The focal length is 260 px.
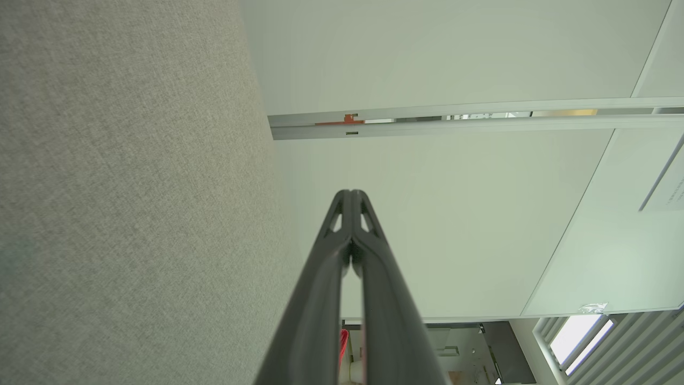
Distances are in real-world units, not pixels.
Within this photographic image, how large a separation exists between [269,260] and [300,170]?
1.571 ft

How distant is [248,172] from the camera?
32.4 centimetres

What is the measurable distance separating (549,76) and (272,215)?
72.1 centimetres

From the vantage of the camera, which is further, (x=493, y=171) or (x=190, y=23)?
(x=493, y=171)

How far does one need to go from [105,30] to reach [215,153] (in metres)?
0.125

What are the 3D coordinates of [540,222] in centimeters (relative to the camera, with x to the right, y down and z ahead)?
(66.1, 10.0, 85.3)

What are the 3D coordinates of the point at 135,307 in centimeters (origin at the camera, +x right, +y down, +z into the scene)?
(-13.5, 7.5, 16.8)

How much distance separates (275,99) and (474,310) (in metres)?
1.160

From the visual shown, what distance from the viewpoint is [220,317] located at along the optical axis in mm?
259

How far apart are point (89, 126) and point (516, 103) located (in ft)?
2.645

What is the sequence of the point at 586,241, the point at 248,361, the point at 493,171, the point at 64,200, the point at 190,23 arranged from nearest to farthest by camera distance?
the point at 64,200
the point at 190,23
the point at 248,361
the point at 493,171
the point at 586,241

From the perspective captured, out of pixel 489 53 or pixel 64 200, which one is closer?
pixel 64 200

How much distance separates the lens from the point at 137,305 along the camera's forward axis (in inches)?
6.67

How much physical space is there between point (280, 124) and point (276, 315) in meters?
0.522

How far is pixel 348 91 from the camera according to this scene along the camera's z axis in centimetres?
68.1

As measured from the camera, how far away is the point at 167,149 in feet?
0.637

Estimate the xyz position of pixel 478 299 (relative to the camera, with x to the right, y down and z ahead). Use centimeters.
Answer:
(57.1, 44.7, 108.8)

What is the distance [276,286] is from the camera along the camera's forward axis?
407 millimetres

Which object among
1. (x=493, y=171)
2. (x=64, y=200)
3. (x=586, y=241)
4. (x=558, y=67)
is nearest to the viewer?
(x=64, y=200)

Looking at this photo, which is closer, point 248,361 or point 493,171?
point 248,361

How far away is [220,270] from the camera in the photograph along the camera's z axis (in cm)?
26.0

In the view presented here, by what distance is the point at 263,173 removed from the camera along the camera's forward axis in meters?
0.374

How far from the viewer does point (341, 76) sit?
2.163ft
